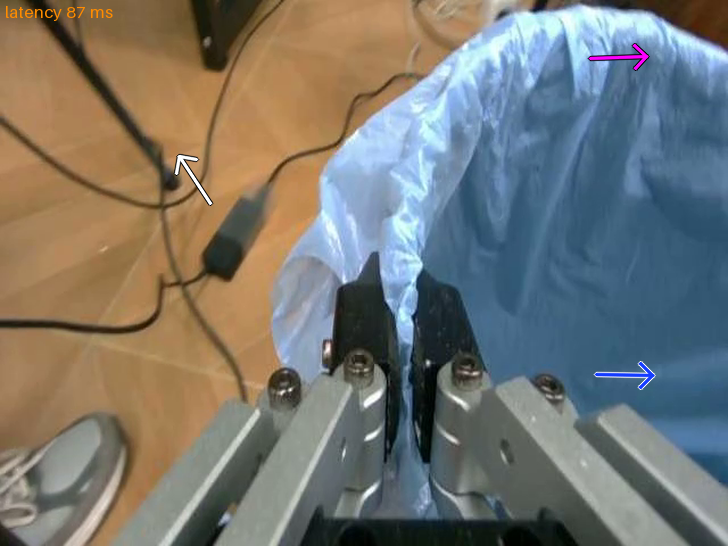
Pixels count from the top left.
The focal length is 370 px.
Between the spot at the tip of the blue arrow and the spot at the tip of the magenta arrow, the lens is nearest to the spot at the tip of the magenta arrow.
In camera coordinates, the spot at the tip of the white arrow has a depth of 0.797 m.
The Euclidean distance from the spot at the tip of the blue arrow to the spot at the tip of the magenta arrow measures 0.125 m.
